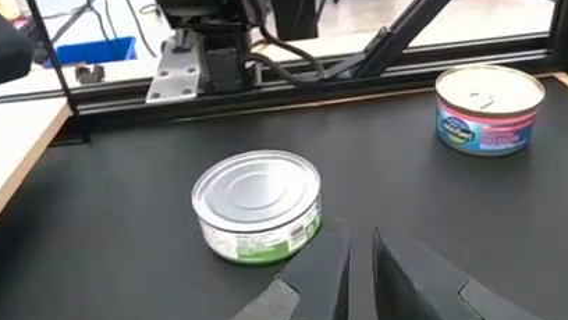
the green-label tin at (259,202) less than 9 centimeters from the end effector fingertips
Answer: Nope.
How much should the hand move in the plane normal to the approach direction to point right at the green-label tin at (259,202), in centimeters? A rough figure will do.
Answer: 5 centimeters left / 6 centimeters down.
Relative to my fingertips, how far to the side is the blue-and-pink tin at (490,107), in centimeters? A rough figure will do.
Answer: 13 centimeters right.
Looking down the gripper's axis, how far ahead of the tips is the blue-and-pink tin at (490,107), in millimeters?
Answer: 253 millimeters.
